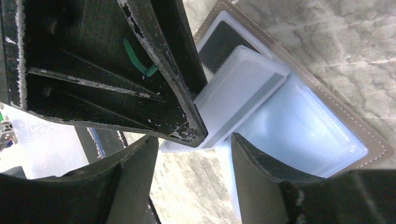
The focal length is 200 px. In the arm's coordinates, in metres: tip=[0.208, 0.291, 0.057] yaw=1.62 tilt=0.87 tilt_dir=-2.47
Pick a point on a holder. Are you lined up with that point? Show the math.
Holder: pixel (327, 93)
Where the gripper would land if lowered vertically: (224, 122)
Gap right in the image ≈ 0.078 m
Gap up in the image ≈ 0.031 m
Image right, in the arm's axes = (cos(yaw), sin(yaw)) = (cos(1.62), sin(1.62)) = (-0.049, 0.999)
Image up, in the arm's axes = (-sin(yaw), cos(yaw)) = (-0.999, -0.049)
Move = gap right × image right + gap up × image up = 0.078 × (-0.049, 0.999) + 0.031 × (-0.999, -0.049) = (-0.035, 0.076) m
New position = tip + move = (0.208, 0.291) + (-0.035, 0.076) = (0.173, 0.367) m
Length of the move = √((-0.035)² + 0.076²) = 0.084 m
Lined up (within 0.02 m)? 0.084 ≥ 0.02, so no
